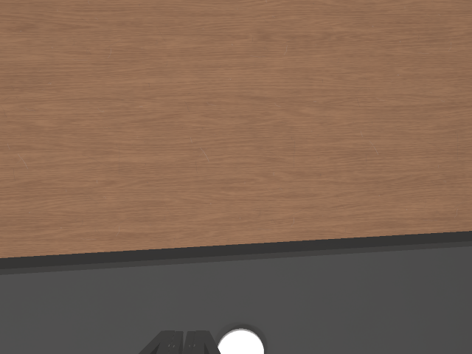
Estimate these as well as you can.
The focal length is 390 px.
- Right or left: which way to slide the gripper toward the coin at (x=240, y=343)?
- Right
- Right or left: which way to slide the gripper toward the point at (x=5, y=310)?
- Left
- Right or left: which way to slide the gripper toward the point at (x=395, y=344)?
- Right
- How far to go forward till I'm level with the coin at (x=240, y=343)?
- 6.2cm
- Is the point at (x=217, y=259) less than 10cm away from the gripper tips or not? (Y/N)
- Y
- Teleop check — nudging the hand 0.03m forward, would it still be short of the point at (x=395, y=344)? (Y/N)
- Y
